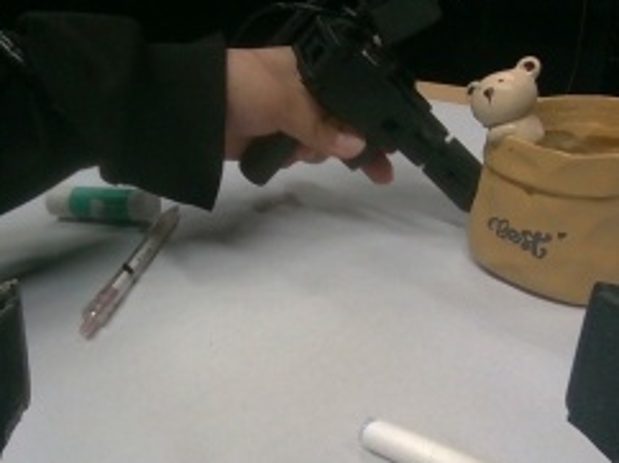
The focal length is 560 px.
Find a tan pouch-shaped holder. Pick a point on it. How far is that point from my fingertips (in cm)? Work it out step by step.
Where the fingertips would meet: at (283, 303), depth ≈ 11.2 cm
Tan pouch-shaped holder: at (574, 188), depth ≈ 22.9 cm
Ahead = object depth − fingertip depth = 22.9 − 11.2 = 11.7 cm
Right of the fingertips ≈ 13.0 cm
Down from the fingertips ≈ -4.1 cm
Total distance = √(ahead² + right² + down²) = √(11.7² + 13.0² + (-4.1)²) = 18.0 cm
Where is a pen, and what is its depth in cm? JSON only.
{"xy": [98, 310], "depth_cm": 32.3}
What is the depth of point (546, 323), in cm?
25.4
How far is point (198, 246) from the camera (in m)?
0.38
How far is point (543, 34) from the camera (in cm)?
138.5
